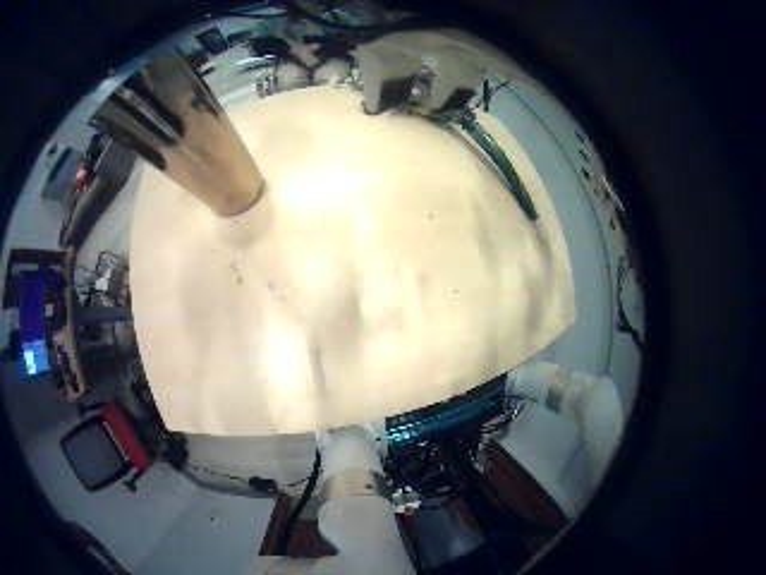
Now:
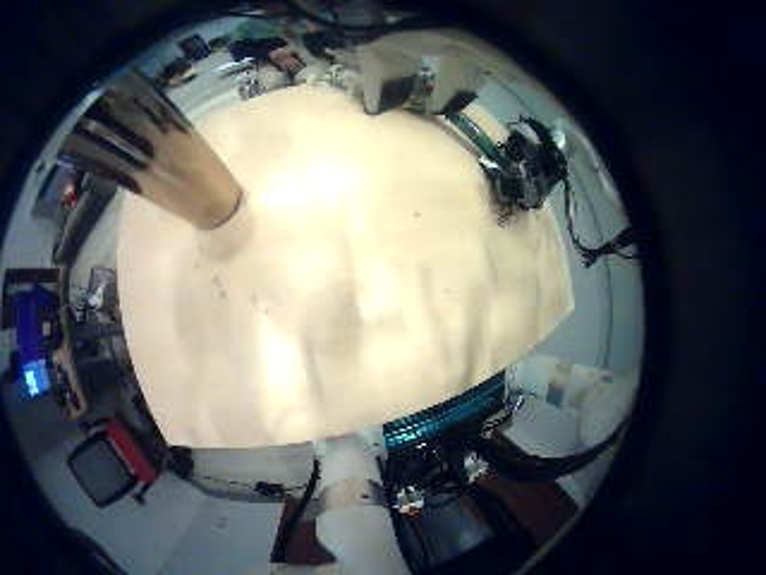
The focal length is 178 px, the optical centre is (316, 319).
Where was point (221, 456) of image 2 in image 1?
[218, 446]
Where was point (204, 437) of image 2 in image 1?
[207, 422]
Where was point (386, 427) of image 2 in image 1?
[388, 422]
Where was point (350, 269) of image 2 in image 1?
[363, 264]
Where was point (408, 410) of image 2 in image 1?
[410, 406]
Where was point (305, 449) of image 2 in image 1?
[302, 444]
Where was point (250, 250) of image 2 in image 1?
[267, 240]
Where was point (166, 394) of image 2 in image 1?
[171, 377]
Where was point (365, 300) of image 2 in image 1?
[375, 295]
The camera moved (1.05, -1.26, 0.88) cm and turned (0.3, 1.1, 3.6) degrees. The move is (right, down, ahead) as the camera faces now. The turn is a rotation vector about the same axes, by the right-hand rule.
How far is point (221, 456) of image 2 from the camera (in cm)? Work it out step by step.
Same point in image 1: (218, 446)
Lens distortion: too large to triangulate
Depth ~ 99.0 cm
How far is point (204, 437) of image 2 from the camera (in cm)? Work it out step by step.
Same point in image 1: (207, 422)
Lens distortion: too large to triangulate
Depth ~ 28.5 cm
